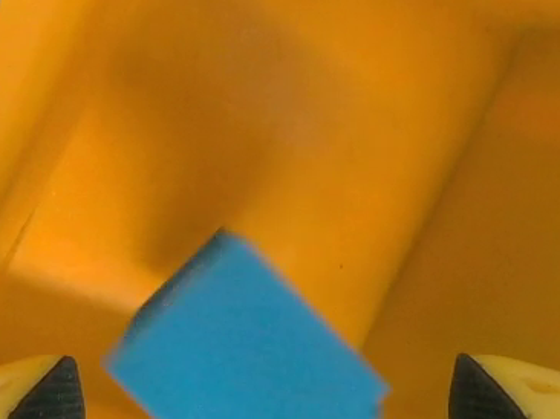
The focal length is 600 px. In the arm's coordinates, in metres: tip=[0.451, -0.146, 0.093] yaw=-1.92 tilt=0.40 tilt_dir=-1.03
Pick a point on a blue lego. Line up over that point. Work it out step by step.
Blue lego: pixel (225, 357)
Spot straight below the gripper: (241, 340)
Offset right in the image ≈ -0.002 m
Offset up in the image ≈ -0.003 m
Image right, in the arm's axes = (cos(yaw), sin(yaw)) = (cos(-1.92), sin(-1.92)) = (-0.342, -0.940)
Image up, in the arm's axes = (-sin(yaw), cos(yaw)) = (0.940, -0.342)
Move = offset right * image right + offset up * image up = -0.002 * (-0.342, -0.940) + (-0.003) * (0.940, -0.342) = (-0.002, 0.003) m
Goal = tip + move = (0.451, -0.146) + (-0.002, 0.003) = (0.449, -0.143) m
Distance to move = sqrt((-0.002)^2 + 0.003^2) = 0.004 m
Lined up already (within 0.02 m)? 0.004 < 0.02, so yes
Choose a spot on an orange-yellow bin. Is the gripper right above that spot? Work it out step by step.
Orange-yellow bin: pixel (421, 40)
Spot straight below the gripper: (241, 340)
Offset right in the image ≈ 0.060 m
Offset up in the image ≈ 0.056 m
Image right, in the arm's axes = (cos(yaw), sin(yaw)) = (cos(-1.92), sin(-1.92)) = (-0.342, -0.940)
Image up, in the arm's axes = (-sin(yaw), cos(yaw)) = (0.940, -0.342)
Move = offset right * image right + offset up * image up = 0.060 * (-0.342, -0.940) + 0.056 * (0.940, -0.342) = (0.032, -0.076) m
Goal = tip + move = (0.451, -0.146) + (0.032, -0.076) = (0.483, -0.222) m
Distance to move = sqrt(0.032^2 + (-0.076)^2) = 0.082 m
Lined up (within 0.02 m)? 0.082 >= 0.02, so no
